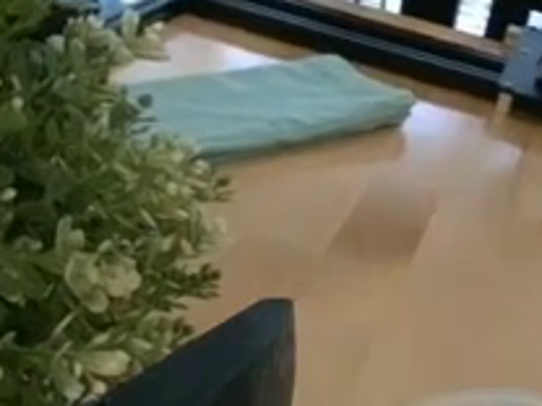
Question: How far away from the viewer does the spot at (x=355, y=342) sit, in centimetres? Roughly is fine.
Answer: 43

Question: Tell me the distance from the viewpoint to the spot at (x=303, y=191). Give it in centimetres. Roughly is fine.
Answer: 55

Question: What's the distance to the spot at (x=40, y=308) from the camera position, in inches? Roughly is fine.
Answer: 8

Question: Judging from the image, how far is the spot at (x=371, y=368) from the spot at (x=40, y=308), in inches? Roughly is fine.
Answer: 9

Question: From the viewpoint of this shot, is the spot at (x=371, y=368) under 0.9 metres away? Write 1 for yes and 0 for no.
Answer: 1

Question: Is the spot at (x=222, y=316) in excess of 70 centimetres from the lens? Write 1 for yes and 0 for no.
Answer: 0

